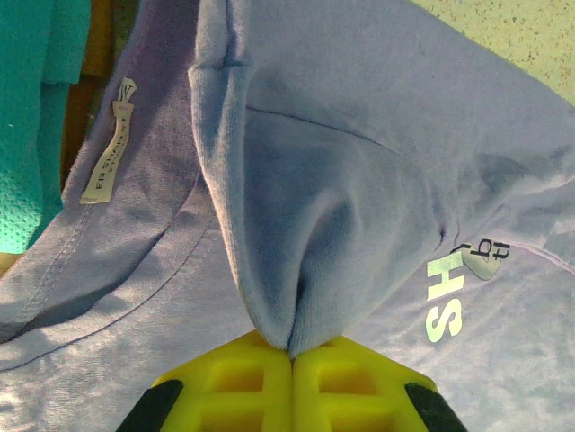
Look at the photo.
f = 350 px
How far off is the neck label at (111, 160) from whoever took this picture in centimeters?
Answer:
13.7 cm
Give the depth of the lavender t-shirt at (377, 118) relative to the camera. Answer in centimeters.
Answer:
17.3 cm
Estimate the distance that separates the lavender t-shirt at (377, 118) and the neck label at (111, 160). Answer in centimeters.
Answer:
12.2 cm
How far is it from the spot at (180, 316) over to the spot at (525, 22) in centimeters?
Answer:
27.2 cm
